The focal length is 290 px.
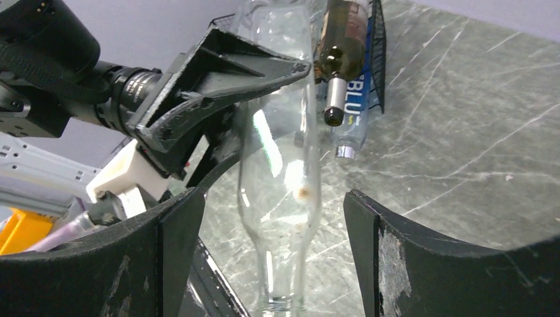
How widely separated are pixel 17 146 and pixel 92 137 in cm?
33.3

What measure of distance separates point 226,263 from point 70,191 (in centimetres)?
32.9

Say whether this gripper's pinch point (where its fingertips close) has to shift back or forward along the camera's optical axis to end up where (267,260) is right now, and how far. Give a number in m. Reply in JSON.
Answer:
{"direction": "forward", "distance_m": 0.028}

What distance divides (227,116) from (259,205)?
112mm

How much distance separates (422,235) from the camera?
0.081 meters

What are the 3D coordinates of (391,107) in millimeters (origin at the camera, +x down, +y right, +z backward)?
(-97, 207, -555)

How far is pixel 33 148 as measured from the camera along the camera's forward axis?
49.1cm

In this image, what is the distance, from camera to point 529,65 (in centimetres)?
48.5

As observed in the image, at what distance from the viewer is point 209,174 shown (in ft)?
0.810

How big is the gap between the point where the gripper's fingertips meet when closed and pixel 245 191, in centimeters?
4.5

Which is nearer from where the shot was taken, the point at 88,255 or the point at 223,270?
the point at 88,255

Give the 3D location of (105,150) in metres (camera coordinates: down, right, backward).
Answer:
(-0.021, -0.531, -0.840)

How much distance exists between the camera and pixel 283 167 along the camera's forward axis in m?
0.184

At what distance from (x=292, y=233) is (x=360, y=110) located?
367mm

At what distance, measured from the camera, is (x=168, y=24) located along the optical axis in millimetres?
752

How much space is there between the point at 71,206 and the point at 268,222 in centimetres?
86.4

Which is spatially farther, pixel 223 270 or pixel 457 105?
pixel 223 270

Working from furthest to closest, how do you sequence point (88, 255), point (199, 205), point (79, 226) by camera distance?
point (79, 226) > point (199, 205) > point (88, 255)

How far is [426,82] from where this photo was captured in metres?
0.548

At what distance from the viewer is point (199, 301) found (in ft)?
1.785

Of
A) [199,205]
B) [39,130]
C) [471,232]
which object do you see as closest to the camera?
[199,205]

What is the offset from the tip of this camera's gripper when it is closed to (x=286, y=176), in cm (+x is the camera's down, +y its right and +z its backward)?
(-0.7, 0.6, -3.3)

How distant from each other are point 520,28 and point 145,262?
687 millimetres

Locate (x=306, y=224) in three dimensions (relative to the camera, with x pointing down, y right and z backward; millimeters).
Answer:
(42, 13, -181)

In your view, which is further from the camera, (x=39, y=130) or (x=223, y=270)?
(x=223, y=270)

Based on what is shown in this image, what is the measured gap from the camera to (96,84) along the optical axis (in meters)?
0.228

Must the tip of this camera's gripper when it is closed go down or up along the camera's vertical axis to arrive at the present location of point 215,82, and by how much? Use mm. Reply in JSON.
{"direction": "up", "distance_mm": 73}
